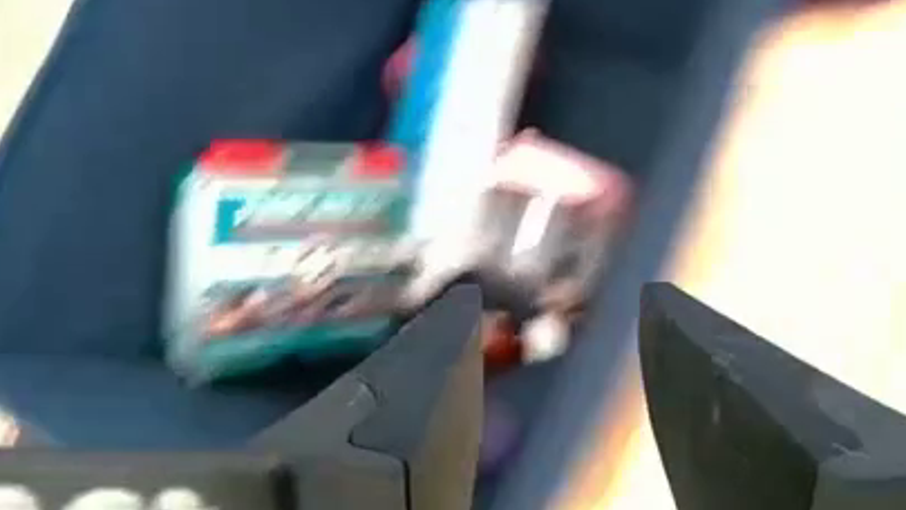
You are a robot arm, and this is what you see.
<question>Do you have the box in sight? (Y/N)</question>
<answer>Y</answer>
